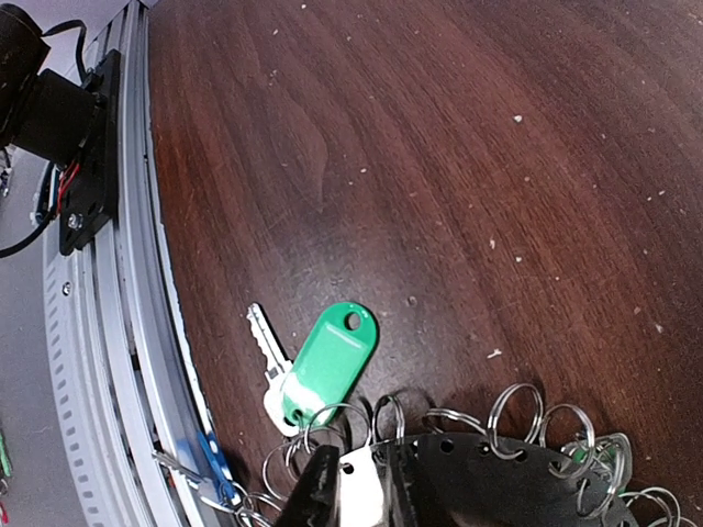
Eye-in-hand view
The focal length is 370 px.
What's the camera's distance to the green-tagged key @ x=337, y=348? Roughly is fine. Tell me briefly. The green-tagged key @ x=337, y=348 appears at a camera distance of 0.13 m.
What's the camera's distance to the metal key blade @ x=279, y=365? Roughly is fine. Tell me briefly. The metal key blade @ x=279, y=365 appears at a camera distance of 0.13 m.
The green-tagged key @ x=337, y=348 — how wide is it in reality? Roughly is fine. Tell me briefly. In reality, the green-tagged key @ x=337, y=348 is 0.02 m wide.
